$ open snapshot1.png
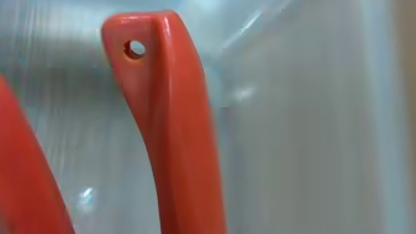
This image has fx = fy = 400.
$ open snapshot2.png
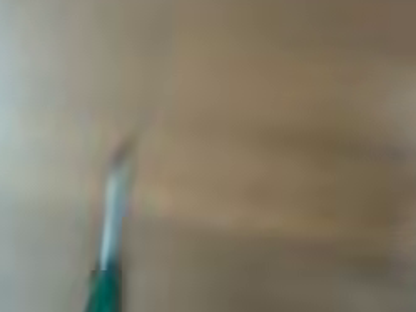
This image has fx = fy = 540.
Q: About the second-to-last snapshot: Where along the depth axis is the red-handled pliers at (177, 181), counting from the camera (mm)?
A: 79
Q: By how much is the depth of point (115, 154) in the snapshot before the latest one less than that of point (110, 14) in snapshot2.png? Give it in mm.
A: 80
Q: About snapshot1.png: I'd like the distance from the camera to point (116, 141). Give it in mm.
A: 201
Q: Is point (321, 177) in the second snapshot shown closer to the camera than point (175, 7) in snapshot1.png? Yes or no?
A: No
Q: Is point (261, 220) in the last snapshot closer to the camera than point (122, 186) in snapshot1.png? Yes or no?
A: No
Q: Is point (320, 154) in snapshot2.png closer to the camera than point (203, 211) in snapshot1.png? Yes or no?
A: No
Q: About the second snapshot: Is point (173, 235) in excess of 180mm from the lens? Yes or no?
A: Yes
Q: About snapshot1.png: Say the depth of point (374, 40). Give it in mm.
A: 285
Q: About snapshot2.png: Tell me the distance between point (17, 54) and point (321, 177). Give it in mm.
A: 170
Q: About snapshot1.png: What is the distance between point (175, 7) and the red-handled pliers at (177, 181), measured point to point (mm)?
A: 168
